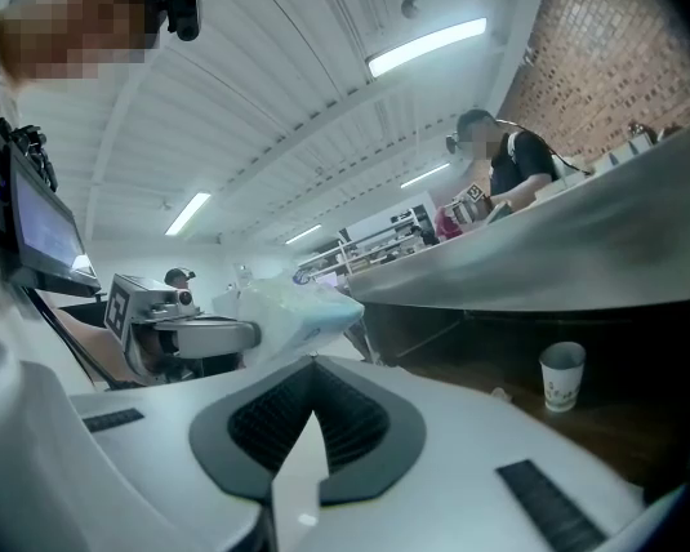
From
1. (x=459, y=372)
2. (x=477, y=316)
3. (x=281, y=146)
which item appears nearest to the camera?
(x=459, y=372)

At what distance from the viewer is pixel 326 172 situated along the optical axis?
2847mm

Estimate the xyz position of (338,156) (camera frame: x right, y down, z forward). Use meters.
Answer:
(-0.059, -1.736, 2.532)

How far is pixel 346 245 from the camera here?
13.587 feet

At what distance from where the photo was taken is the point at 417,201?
12.506 feet

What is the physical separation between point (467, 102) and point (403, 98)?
1.17 meters

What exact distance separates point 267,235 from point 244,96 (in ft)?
10.45

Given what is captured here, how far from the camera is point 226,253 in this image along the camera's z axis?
3519mm

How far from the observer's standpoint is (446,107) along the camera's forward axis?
199.7 centimetres

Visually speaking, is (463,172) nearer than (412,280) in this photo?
No

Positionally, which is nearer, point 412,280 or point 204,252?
point 412,280

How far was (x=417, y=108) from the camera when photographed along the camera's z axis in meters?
1.92

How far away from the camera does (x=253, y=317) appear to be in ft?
0.59

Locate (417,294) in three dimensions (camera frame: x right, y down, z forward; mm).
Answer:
(105, 28, 279)

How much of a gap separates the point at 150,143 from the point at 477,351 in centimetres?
263.9

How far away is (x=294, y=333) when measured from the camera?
0.17m

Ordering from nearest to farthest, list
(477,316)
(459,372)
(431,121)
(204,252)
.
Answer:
(459,372) → (477,316) → (431,121) → (204,252)

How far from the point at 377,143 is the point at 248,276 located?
341.9 centimetres

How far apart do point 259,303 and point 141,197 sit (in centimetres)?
298.8

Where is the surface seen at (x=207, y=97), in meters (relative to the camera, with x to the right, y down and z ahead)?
(-1.096, -1.463, 0.959)

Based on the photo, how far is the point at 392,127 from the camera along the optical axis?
86.75 inches

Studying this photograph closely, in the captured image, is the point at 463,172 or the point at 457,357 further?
the point at 463,172

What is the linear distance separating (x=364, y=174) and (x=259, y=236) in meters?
2.57
